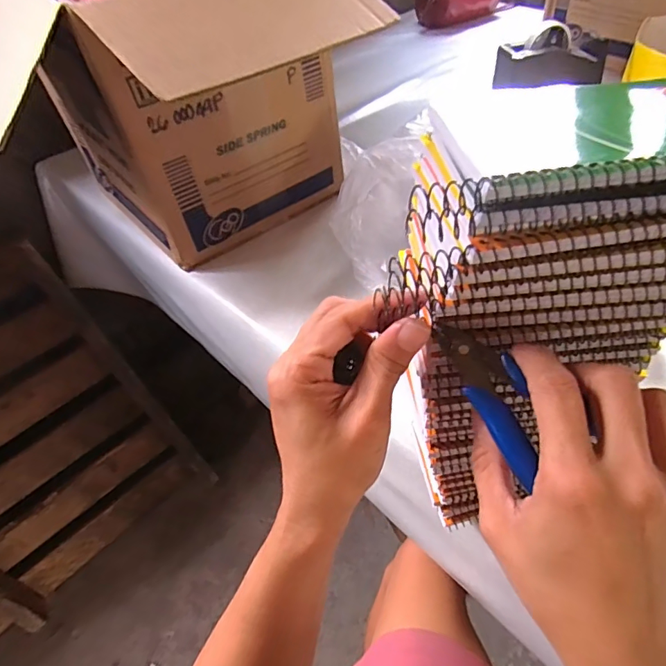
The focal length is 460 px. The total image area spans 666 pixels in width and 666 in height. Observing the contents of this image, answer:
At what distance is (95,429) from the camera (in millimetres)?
1112

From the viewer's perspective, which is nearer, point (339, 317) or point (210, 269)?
point (339, 317)

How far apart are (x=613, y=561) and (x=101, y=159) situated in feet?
2.489

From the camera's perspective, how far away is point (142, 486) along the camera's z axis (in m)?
1.249

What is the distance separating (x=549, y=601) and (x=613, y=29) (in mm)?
1115

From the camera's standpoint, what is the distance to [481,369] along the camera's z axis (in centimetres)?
20.9

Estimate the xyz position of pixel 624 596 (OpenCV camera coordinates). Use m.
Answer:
(0.107, 0.097, 0.154)

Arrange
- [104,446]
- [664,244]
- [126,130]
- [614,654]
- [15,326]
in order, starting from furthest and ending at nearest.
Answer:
[104,446], [15,326], [126,130], [664,244], [614,654]

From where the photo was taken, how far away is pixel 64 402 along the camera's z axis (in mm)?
1075

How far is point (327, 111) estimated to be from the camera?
0.639 metres

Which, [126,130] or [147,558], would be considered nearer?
[126,130]

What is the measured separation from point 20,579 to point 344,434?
1.243 meters

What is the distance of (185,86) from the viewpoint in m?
0.409

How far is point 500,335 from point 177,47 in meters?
0.394

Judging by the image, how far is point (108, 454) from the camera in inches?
45.61

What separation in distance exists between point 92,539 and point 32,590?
14.9cm

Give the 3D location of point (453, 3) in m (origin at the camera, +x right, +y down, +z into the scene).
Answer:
(0.292, -0.774, 1.120)

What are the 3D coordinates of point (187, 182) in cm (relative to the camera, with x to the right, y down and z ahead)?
(-16.8, -17.5, 57.4)

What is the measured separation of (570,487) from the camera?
0.158 metres

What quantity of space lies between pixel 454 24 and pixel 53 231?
104.1cm

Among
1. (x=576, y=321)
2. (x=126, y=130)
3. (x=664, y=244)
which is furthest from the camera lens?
(x=126, y=130)

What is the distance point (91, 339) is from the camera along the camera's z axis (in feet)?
3.527

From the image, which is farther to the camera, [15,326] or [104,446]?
[104,446]
